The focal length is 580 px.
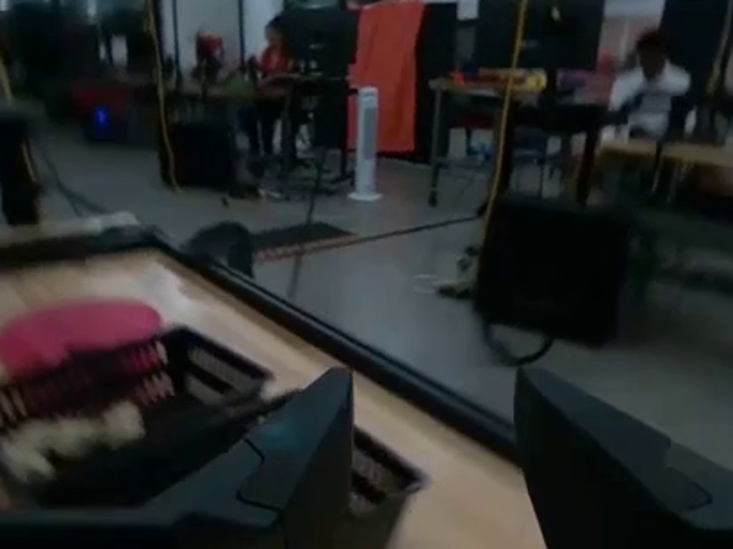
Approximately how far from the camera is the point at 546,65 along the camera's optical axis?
2678mm

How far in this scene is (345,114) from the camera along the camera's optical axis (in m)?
5.068

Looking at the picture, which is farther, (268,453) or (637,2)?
(637,2)

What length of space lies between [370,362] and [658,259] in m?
2.655

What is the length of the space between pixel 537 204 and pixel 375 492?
7.362ft

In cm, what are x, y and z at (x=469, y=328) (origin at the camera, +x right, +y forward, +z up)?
(45.9, 254.8, -24.1)

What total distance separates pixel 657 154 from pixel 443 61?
3.041 meters

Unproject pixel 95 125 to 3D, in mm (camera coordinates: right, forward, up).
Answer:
(-2530, 5478, 1390)

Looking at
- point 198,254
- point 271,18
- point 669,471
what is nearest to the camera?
point 669,471

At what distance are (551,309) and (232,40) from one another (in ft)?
13.418

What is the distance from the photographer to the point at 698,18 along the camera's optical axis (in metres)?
3.591

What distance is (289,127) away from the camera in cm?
501.1

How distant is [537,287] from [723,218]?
2.975 ft

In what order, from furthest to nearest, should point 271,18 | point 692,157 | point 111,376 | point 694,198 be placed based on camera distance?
point 271,18, point 694,198, point 692,157, point 111,376

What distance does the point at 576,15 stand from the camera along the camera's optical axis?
2560 millimetres

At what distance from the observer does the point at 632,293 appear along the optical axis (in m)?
2.704

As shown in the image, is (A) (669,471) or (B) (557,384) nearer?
(A) (669,471)

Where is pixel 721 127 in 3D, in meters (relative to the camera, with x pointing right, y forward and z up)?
(1.757, 2.830, 0.727)

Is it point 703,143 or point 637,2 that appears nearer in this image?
point 703,143

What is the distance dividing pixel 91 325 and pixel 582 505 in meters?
0.482

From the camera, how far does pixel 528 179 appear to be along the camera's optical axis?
3191mm

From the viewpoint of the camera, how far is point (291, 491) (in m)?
0.063

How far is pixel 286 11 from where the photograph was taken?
467.1 centimetres
